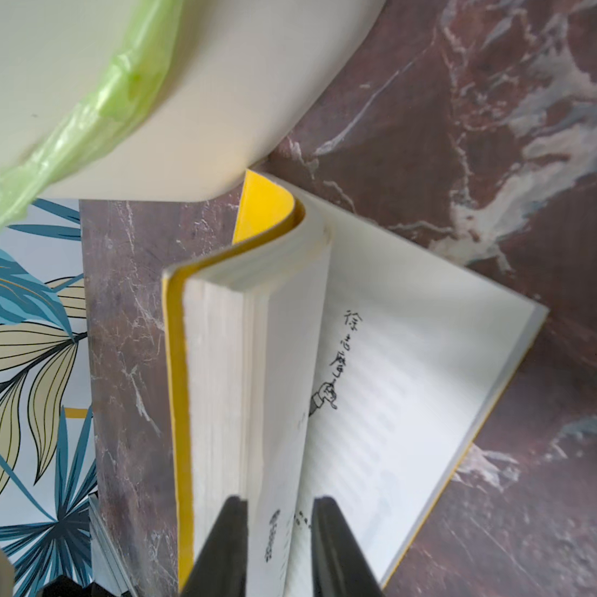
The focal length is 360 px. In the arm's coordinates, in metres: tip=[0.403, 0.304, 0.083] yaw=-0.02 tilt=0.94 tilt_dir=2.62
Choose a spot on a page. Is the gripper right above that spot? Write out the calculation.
Page: at (428, 333)
Where the gripper would land: (417, 441)
Offset right in the picture ≈ 0.003 m
Offset up in the picture ≈ 0.039 m
Picture right, in the arm's axes = (cos(yaw), sin(yaw)) = (cos(-0.02), sin(-0.02)) = (1.000, -0.020)
Picture up, in the arm's axes = (-sin(yaw), cos(yaw)) = (0.020, 1.000)
Move = offset right × picture right + offset up × picture up = 0.003 × (1.000, -0.020) + 0.039 × (0.020, 1.000) = (0.004, 0.039) m
New position = tip + move = (0.403, 0.304) + (0.004, 0.039) = (0.407, 0.343) m
Length of the move = √(0.004² + 0.039²) = 0.039 m
Lined up (within 0.02 m)? 0.039 ≥ 0.02, so no
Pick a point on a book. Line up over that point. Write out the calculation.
Book: at (345, 349)
Where the gripper would land: (417, 441)
Offset right in the picture ≈ -0.036 m
Offset up in the picture ≈ 0.028 m
Picture right, in the arm's axes = (cos(yaw), sin(yaw)) = (cos(-0.02), sin(-0.02)) = (1.000, -0.020)
Picture up, in the arm's axes = (-sin(yaw), cos(yaw)) = (0.020, 1.000)
Move = offset right × picture right + offset up × picture up = -0.036 × (1.000, -0.020) + 0.028 × (0.020, 1.000) = (-0.035, 0.029) m
New position = tip + move = (0.403, 0.304) + (-0.035, 0.029) = (0.368, 0.333) m
Length of the move = √((-0.035)² + 0.029²) = 0.045 m
Lined up before the move (within 0.02 m)? 0.045 ≥ 0.02, so no
